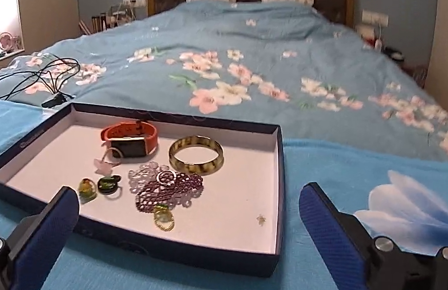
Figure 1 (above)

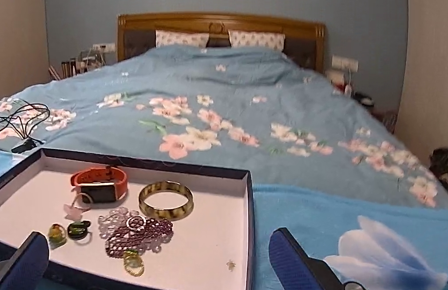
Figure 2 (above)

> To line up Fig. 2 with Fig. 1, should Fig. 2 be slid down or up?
up
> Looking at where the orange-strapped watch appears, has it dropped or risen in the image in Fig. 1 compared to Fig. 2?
risen
